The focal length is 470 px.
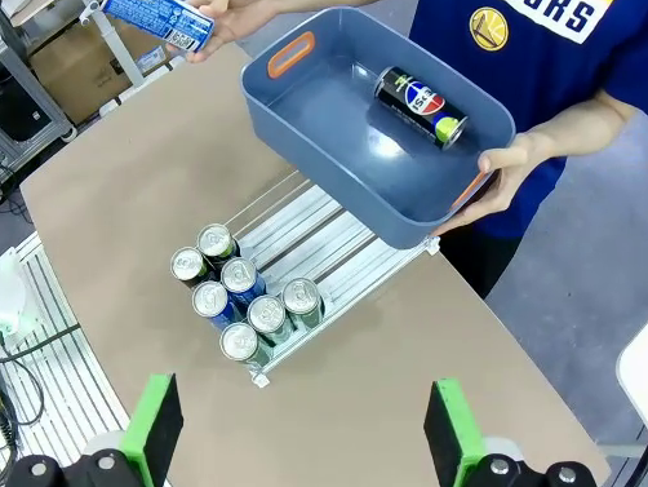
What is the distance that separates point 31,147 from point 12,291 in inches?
49.06

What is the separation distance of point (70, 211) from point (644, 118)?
245.6 centimetres

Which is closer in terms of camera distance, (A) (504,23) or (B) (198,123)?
(A) (504,23)

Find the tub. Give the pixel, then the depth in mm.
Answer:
[324, 118], 593 mm

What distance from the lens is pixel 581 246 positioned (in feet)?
5.609

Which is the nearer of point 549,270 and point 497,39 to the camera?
point 497,39

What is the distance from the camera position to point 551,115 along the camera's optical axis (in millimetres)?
605

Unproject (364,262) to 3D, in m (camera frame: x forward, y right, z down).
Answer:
(0.781, 0.069, 0.032)

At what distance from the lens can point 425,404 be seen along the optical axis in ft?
2.290

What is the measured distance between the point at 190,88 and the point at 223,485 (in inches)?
31.28

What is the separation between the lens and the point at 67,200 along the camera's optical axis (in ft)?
2.864

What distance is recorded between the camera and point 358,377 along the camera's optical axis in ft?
2.363

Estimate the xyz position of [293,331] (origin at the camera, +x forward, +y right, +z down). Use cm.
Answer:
(74.1, -4.8, 14.2)

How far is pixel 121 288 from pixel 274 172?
358 millimetres

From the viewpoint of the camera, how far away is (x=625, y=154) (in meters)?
1.837

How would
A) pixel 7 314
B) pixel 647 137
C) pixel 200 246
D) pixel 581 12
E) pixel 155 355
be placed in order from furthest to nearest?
pixel 647 137, pixel 7 314, pixel 155 355, pixel 200 246, pixel 581 12

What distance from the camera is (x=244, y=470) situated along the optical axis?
0.675 meters

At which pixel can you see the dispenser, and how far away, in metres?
[329,240], 0.799 metres

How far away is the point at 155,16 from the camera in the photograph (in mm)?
460
